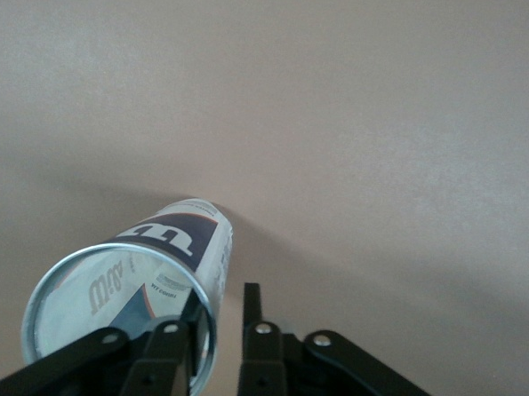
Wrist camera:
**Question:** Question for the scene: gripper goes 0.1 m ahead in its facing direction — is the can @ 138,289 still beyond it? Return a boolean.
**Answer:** false

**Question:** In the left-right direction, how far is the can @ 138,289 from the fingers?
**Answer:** left by 5.5 cm

